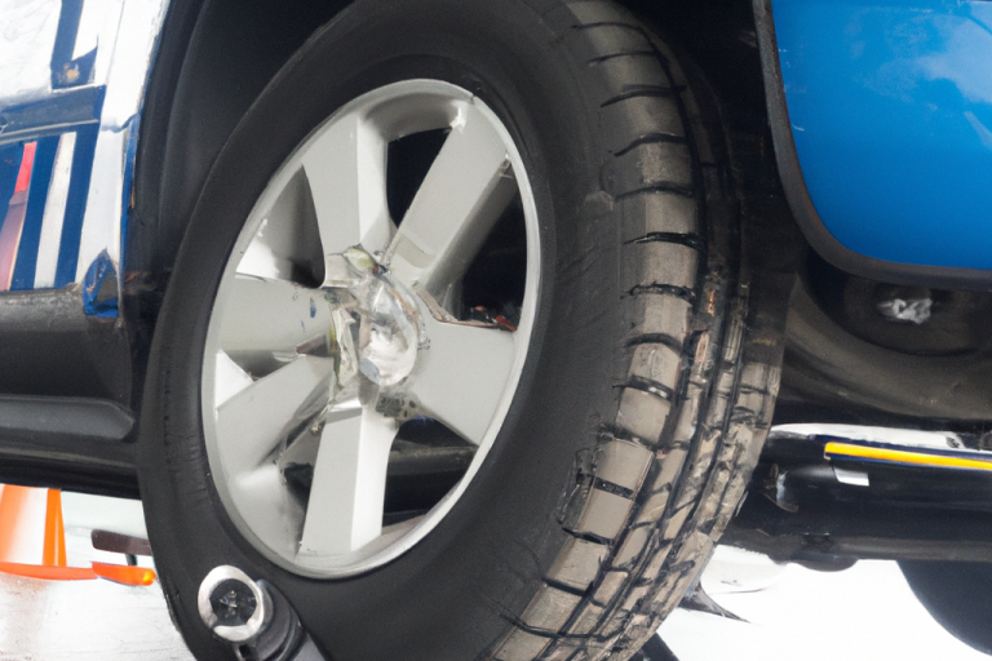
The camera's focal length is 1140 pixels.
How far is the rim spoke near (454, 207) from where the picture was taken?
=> 0.985 meters.
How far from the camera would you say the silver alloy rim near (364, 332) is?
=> 1.020 meters.
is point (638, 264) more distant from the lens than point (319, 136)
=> No.
